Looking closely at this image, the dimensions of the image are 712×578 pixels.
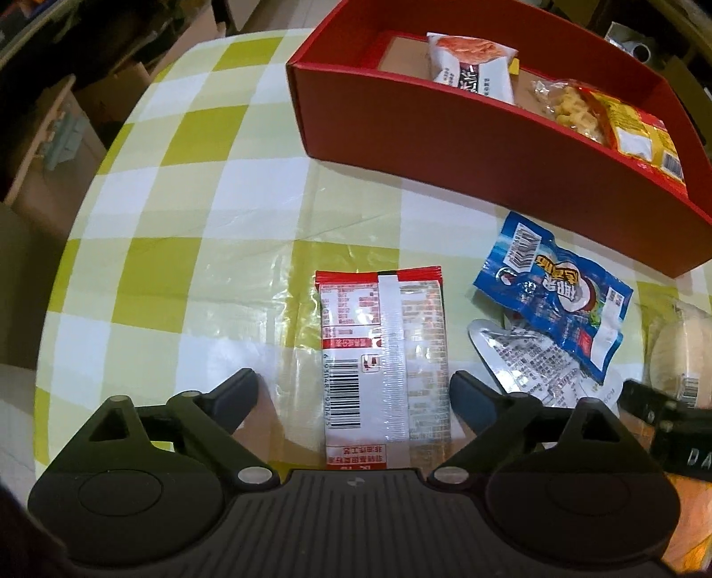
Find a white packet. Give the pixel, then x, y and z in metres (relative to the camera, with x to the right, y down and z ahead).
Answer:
(525, 360), at (0.081, 0.029, 0.143)

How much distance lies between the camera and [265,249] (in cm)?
17.2

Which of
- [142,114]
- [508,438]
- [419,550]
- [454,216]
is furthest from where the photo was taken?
[142,114]

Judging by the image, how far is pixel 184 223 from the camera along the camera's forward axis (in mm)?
178

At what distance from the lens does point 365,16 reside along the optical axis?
0.585ft

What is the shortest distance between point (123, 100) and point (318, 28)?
396mm

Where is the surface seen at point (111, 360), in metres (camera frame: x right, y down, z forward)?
(-0.145, 0.036, 0.156)

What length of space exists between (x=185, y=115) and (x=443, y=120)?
0.650 ft

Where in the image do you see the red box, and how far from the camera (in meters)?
[467, 147], 0.144 meters

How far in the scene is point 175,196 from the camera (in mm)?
184

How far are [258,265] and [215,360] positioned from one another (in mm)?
54

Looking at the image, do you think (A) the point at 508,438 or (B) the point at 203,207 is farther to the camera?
(B) the point at 203,207

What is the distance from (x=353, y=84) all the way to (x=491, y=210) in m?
0.10

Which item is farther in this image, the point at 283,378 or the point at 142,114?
the point at 142,114

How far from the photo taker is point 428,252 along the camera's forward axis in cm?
17.1

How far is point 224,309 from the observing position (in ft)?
0.54

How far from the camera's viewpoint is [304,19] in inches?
26.06

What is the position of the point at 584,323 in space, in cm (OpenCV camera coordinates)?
(11.6, 1.2, 13.9)

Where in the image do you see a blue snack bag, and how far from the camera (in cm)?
(556, 294), 14.2 cm

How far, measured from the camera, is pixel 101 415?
0.231 feet
